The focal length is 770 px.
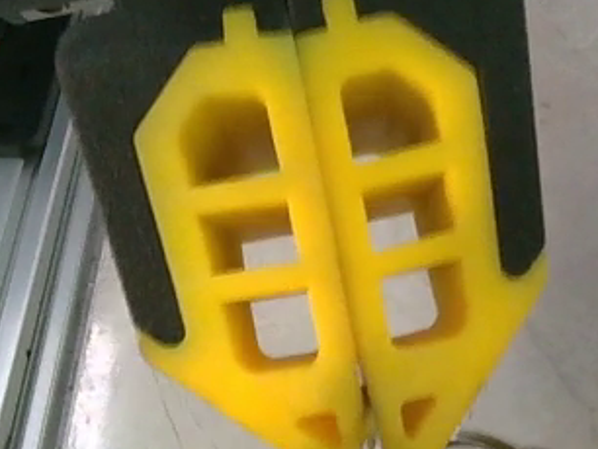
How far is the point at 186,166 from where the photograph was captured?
0.288 feet

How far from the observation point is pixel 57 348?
0.32 metres

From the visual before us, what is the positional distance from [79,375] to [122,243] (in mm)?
232

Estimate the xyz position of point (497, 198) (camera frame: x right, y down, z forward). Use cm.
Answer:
(2.4, -0.3, 9.0)

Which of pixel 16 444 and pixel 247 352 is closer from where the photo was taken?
pixel 247 352

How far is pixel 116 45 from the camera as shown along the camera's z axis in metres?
0.09

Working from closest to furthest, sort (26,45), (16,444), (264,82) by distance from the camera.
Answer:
(264,82), (16,444), (26,45)

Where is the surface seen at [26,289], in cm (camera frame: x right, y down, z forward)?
(-11.3, 2.7, 32.7)

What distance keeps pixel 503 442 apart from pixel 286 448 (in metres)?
0.20

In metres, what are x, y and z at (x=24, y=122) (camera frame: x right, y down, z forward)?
(-0.126, -0.047, 0.360)

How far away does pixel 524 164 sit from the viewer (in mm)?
89

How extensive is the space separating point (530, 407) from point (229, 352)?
0.23 meters

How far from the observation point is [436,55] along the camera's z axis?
85 mm

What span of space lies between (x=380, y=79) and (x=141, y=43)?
1.05 inches

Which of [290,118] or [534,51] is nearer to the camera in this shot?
[290,118]

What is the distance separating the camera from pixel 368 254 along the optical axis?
0.09m

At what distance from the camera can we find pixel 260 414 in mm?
95

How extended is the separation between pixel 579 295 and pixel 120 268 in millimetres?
262

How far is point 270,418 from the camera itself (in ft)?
0.31

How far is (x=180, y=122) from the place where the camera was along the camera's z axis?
0.09m

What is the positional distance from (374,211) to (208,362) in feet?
0.09

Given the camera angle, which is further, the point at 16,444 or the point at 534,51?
the point at 534,51

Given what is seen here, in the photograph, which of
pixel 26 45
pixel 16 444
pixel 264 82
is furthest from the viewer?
pixel 26 45
